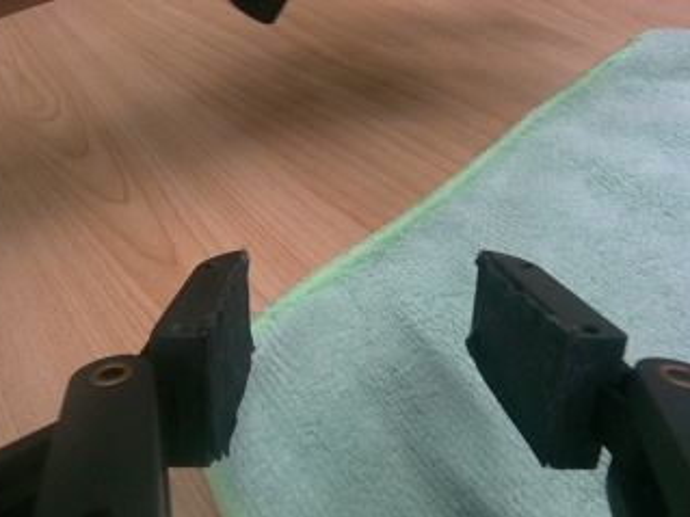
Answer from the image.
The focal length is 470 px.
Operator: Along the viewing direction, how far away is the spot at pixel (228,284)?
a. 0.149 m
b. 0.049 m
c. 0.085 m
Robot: c
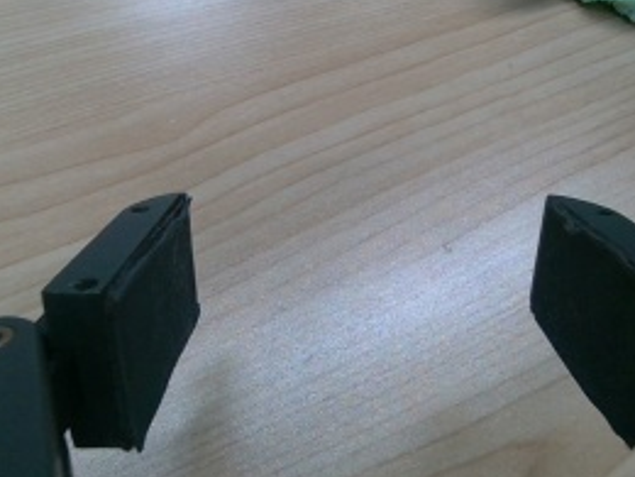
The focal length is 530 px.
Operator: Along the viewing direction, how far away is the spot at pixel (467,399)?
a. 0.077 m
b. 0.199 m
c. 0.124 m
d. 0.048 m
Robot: c
